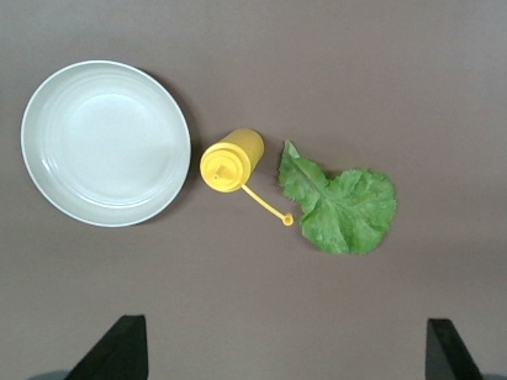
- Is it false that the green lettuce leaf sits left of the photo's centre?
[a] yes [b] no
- [a] yes
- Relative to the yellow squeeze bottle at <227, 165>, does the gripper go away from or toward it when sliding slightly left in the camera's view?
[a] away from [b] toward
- [b] toward
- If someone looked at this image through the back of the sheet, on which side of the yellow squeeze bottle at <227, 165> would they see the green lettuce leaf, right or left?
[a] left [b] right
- [a] left
